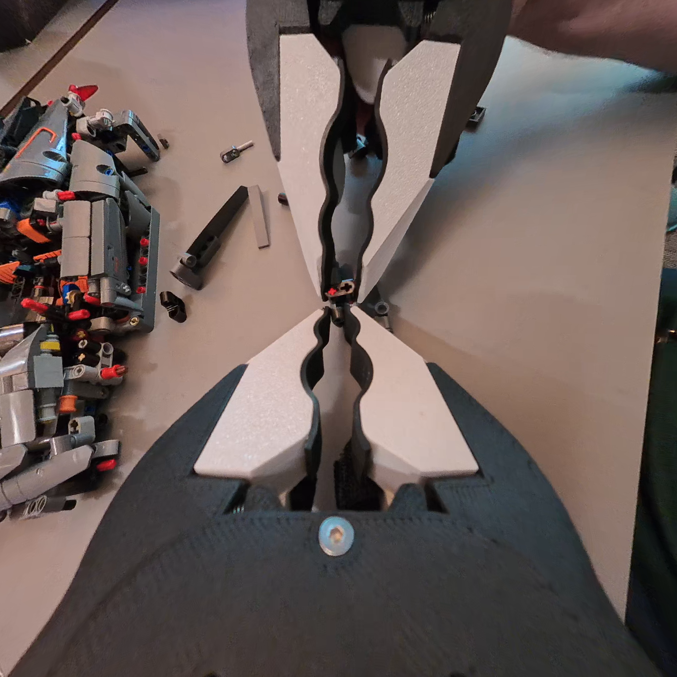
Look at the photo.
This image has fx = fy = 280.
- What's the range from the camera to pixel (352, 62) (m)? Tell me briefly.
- That's 0.123 m.
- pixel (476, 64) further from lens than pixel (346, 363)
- nope
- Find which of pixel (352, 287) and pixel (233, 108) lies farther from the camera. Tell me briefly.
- That's pixel (233, 108).
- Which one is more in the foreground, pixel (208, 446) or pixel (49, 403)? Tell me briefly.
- pixel (208, 446)
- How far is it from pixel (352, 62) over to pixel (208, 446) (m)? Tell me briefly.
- Around 0.160 m, point to point.
